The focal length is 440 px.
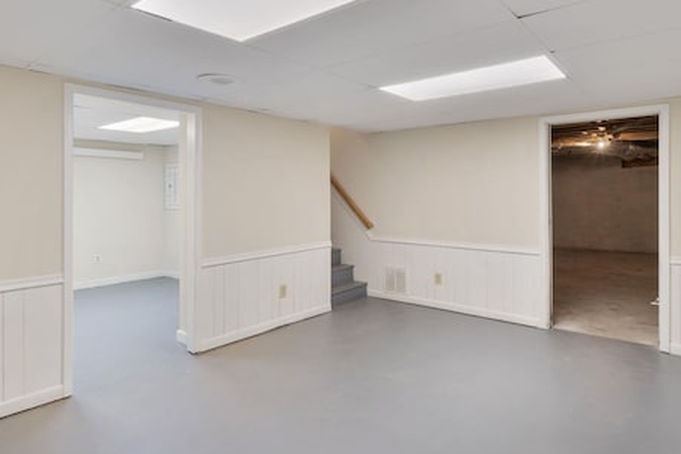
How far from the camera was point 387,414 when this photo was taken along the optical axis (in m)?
2.60

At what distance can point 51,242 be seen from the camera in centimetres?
283

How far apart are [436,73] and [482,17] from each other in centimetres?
88

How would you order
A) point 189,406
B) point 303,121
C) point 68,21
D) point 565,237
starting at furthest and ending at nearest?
point 565,237 → point 303,121 → point 189,406 → point 68,21

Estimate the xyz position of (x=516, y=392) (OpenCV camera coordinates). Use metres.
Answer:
(1.15, 1.09, 2.87)

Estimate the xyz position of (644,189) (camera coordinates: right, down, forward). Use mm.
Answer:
(6752, -829, 9809)

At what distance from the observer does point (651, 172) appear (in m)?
9.71

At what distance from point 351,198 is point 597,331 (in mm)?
3194

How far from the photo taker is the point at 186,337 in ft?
12.5

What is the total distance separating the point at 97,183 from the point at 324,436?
5.49 metres

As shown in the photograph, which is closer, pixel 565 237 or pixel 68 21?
pixel 68 21

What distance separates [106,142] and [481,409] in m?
6.08

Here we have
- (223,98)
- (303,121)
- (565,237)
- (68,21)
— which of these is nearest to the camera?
(68,21)

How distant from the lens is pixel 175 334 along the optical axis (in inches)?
163

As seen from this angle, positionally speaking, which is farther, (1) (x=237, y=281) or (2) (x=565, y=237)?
(2) (x=565, y=237)

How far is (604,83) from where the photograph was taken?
10.2 feet

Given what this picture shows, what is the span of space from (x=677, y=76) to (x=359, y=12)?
7.75 feet

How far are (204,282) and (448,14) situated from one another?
275 cm

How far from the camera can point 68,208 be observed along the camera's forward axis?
9.50 feet

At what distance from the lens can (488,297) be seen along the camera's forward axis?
4669 mm

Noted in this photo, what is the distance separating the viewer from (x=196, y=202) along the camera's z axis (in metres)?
3.65

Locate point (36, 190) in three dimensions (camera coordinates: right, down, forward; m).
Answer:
(-1.88, -0.22, 2.76)

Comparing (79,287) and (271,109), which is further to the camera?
(79,287)
